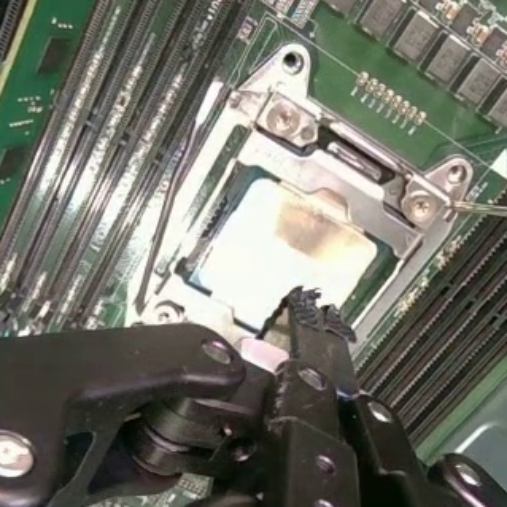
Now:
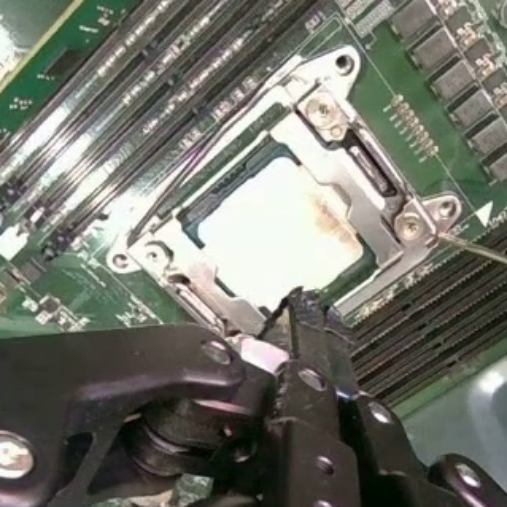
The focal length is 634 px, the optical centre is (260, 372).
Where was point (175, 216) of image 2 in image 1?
[174, 271]
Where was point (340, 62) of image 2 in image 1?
[288, 61]
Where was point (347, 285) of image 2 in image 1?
[373, 286]
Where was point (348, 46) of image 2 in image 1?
[291, 42]
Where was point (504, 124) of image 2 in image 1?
[490, 63]
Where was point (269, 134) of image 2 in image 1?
[237, 160]
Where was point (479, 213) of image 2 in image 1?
[495, 167]
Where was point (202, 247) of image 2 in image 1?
[210, 294]
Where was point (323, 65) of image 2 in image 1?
[271, 72]
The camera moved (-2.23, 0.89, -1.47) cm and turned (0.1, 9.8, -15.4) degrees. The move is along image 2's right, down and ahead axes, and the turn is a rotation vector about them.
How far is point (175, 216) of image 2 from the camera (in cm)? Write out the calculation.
Match in image 1: (174, 271)
Lens distortion: small
Without the rotation = (174, 271) rotated by (-0.1, -9.8, 15.4) degrees = (93, 234)
Parallax in x = 93 − 175 = -82 px
Pixels from centre = 93 − 260 = -167 px
Depth = (focal length × move right − pixels from centre × move ahead) ÷ parallax = (634 × (-2.23) − (-167) × (-1.47)) ÷ (-82) = (-1413.82 − 245.49) ÷ (-82) = -1659.31 ÷ (-82) = 20.2 cm
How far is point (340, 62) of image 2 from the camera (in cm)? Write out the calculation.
Match in image 1: (288, 61)
Lens distortion: small
Without the rotation = (288, 61) rotated by (-0.1, -9.8, 15.4) degrees = (262, 68)
Parallax in x = 262 − 340 = -78 px
Pixels from centre = 262 − 260 = 2 px
Depth = (focal length × move right − pixels from centre × move ahead) ÷ parallax = (634 × (-2.23) − 2 × (-1.47)) ÷ (-78) = (-1413.82 − (-2.94)) ÷ (-78) = -1410.88 ÷ (-78) = 18.1 cm
